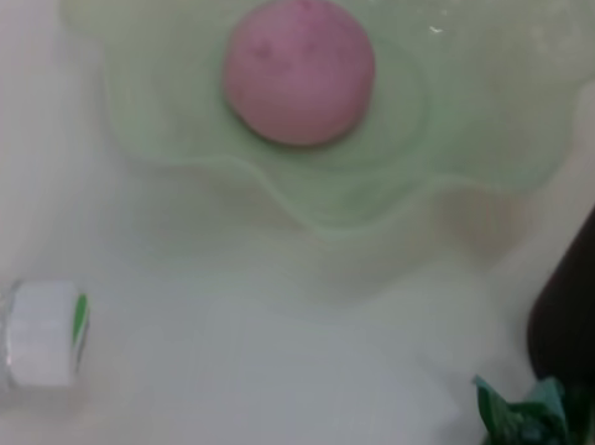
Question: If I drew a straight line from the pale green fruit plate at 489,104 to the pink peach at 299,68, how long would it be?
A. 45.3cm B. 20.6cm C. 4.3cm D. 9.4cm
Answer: D.

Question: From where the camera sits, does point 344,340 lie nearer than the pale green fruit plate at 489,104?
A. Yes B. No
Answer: A.

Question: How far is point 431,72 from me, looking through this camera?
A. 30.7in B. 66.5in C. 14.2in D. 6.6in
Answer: C.

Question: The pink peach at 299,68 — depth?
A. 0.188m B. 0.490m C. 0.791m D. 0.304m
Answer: D.

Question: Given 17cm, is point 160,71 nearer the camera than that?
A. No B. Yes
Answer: A.

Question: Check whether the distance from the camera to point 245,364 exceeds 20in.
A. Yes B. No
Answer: B.

